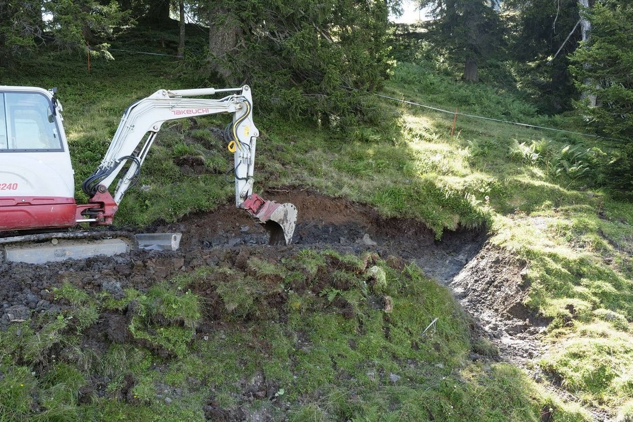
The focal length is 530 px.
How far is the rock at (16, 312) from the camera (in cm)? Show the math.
Endpoints: (6, 313), (30, 313)
True span ≈ 24.9 cm
Span in pixels = 30 − 6 = 24 px
Distance from the camera = focal length × true span ÷ span in pixels = 530 × 24.9 ÷ 24 = 549.9 cm
